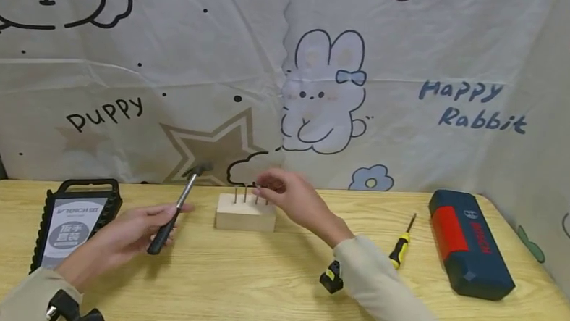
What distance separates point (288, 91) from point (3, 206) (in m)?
0.549

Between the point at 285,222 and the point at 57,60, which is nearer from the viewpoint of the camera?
the point at 57,60

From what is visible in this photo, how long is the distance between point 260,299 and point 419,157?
0.427 metres

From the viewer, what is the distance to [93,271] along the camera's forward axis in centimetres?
42.5

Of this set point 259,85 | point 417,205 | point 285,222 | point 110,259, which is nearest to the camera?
point 110,259

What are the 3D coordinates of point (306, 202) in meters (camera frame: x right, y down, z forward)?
(0.030, 0.068, 0.523)

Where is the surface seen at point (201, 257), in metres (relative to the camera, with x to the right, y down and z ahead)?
(-0.135, 0.174, 0.572)

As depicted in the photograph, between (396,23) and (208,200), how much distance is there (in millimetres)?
473

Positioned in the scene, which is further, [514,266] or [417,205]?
[417,205]

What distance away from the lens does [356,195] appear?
0.741 metres

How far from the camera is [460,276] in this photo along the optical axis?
562 mm

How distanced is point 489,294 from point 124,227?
1.765ft

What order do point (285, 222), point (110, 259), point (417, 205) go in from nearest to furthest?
point (110, 259), point (285, 222), point (417, 205)

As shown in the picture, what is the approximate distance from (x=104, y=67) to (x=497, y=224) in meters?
0.756

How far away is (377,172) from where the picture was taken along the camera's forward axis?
736mm

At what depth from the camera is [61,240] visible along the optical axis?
0.528 metres

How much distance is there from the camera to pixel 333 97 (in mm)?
627

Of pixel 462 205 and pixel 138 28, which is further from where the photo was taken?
pixel 462 205

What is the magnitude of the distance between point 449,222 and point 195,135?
0.479m

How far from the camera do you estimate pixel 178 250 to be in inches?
22.76

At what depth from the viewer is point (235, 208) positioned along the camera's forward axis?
0.602 meters

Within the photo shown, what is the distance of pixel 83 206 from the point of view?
22.99 inches

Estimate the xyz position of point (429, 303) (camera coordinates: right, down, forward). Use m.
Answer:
(0.217, 0.239, 0.558)
